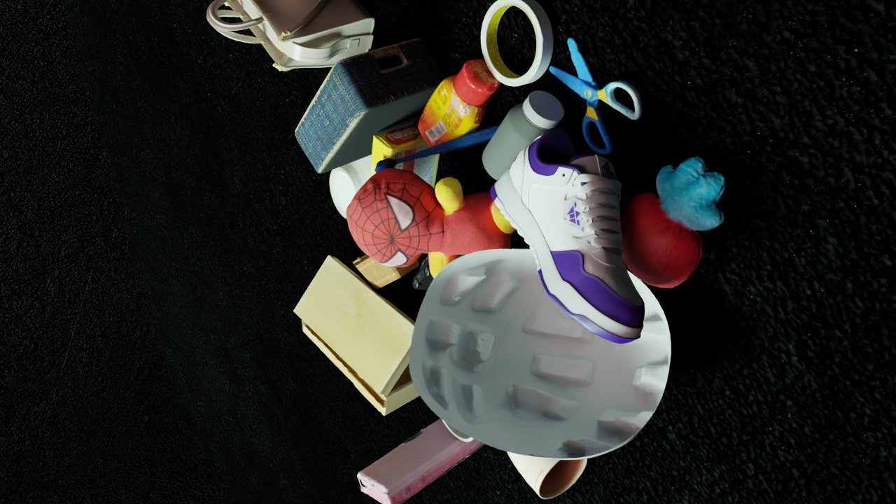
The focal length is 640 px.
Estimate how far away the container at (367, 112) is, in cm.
85.8
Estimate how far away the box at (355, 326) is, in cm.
109.9
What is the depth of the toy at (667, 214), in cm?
61.6
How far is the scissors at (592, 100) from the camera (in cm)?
65.2
